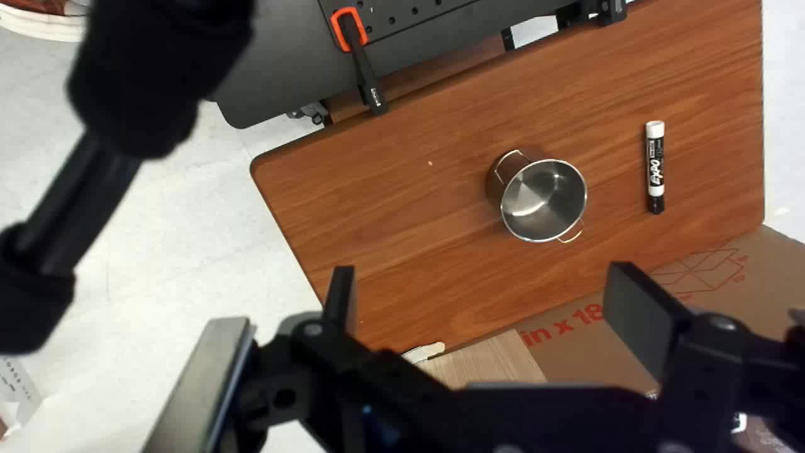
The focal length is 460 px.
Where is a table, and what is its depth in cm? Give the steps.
Location: (390, 207)
Edges: (302, 269), (760, 92)
Apparent size = √((760 - 302)² + (269 - 92)²) = 491 px
Physical size ≈ 60.8 cm
Distance from the camera = focal length · physical size / apparent size = 460 · 60.8 / 491 = 57.0 cm
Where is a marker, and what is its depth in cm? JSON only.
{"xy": [656, 169], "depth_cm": 58.6}
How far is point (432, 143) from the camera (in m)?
0.531
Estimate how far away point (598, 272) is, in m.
0.648
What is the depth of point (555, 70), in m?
0.521
